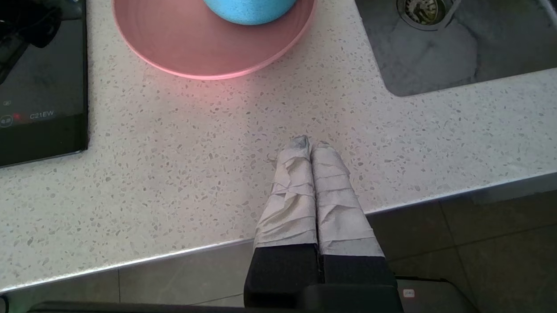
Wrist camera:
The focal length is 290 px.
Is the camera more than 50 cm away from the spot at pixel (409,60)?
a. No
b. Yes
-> a
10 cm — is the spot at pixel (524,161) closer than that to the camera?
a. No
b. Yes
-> a
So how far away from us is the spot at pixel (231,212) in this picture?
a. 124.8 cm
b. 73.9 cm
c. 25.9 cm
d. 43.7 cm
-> c
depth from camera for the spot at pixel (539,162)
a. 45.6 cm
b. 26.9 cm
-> b
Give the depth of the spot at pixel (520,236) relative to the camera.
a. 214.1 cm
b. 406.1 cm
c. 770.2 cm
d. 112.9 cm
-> d
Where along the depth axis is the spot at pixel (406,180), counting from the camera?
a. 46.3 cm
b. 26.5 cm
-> b
